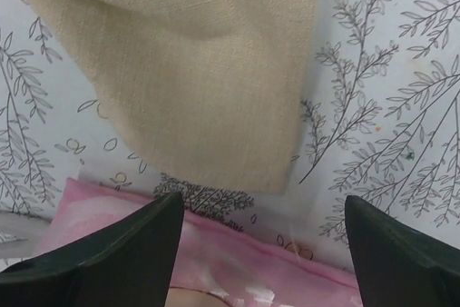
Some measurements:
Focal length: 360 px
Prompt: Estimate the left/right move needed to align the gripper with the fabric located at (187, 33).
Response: 0.033 m to the left

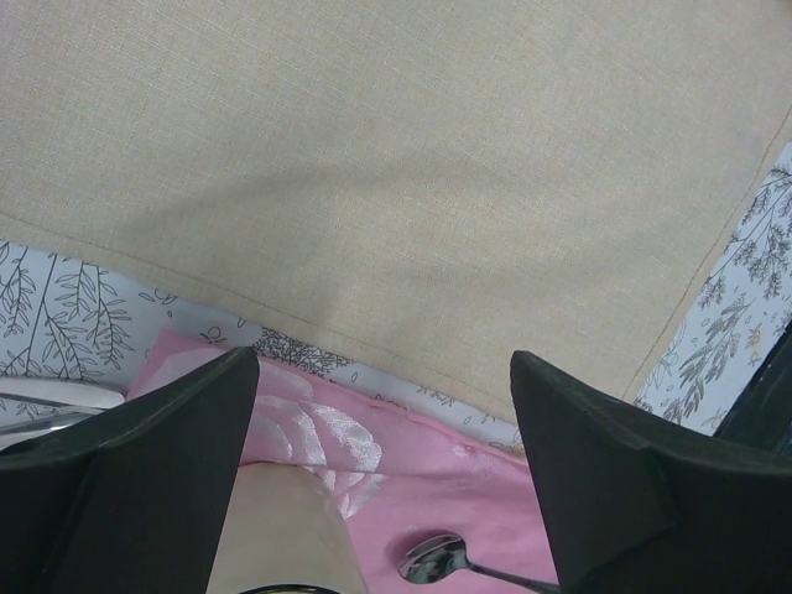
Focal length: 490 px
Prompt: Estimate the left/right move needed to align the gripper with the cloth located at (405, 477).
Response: 0.011 m to the right

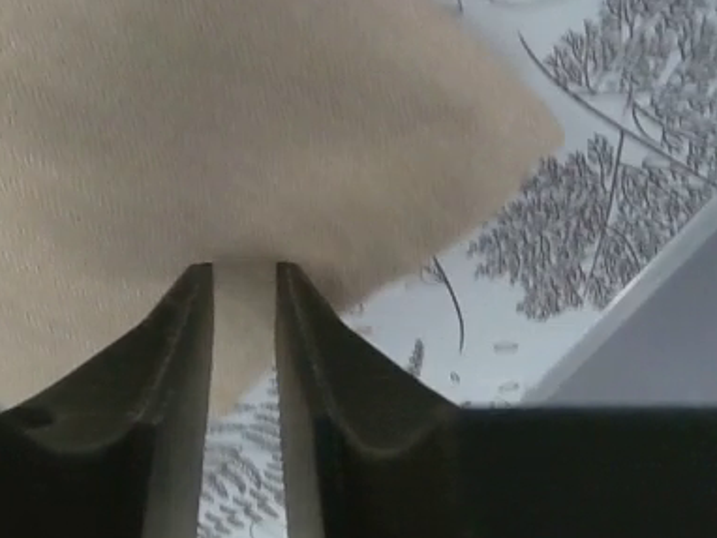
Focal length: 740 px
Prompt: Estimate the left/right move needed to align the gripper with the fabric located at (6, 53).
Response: 0.042 m to the left

